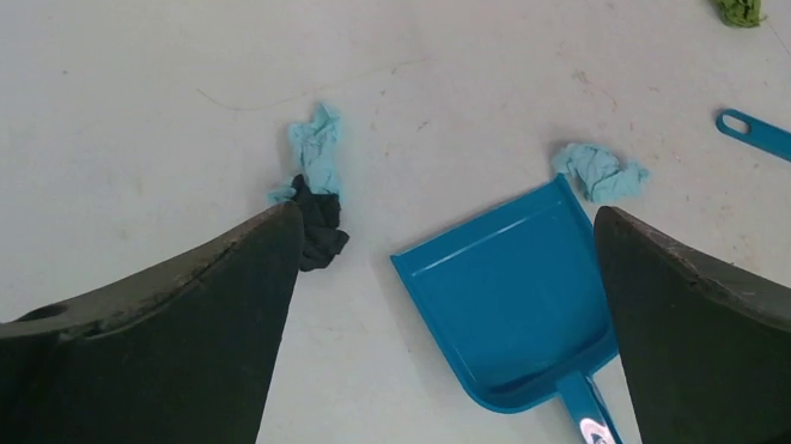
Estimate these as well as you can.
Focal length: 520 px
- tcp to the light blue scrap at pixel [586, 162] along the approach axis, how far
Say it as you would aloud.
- one hundred thirty millimetres
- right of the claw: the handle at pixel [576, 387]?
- yep
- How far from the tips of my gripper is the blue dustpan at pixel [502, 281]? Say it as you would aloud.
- one hundred ninety-one millimetres
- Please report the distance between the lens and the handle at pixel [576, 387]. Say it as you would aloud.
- two hundred ninety-four millimetres
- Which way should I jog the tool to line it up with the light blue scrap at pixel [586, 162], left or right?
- right
